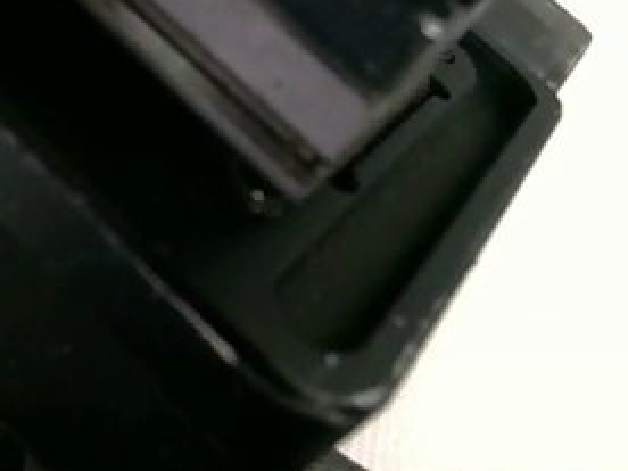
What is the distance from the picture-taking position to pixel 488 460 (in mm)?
224

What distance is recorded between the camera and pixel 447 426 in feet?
0.72

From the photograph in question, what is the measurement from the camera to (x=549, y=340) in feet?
0.76

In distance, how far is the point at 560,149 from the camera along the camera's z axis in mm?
234

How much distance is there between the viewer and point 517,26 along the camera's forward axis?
0.11 meters

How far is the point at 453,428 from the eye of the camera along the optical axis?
0.22m

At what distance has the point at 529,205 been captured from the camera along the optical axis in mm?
229
